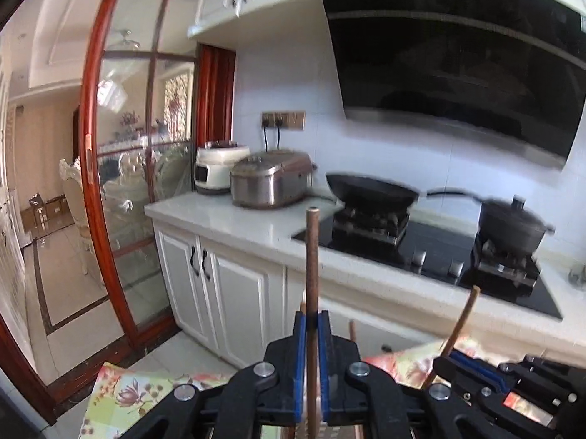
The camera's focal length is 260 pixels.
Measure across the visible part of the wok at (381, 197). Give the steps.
Physical size ~ 24.7 cm
Edge pixels: (329, 184), (410, 205)
Apparent size = sqrt((410 - 329)**2 + (205 - 184)**2) = 84 px
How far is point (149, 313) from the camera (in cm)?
130.3
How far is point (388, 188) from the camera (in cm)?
79.0
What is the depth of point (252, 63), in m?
1.098
